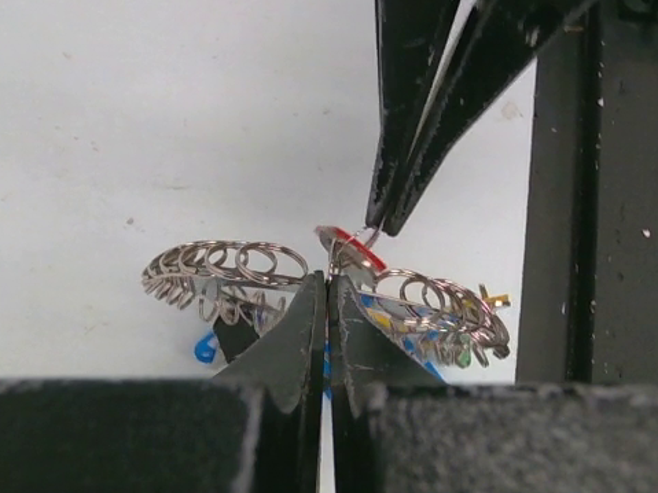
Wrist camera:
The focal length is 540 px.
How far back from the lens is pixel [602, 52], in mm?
354 mm
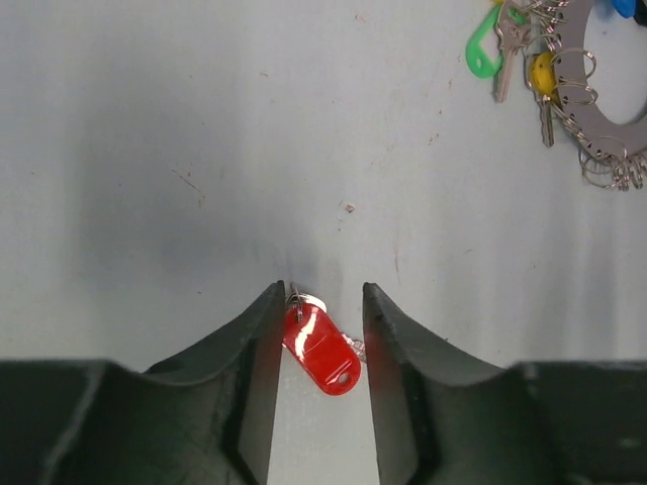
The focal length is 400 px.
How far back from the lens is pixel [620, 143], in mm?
252 mm
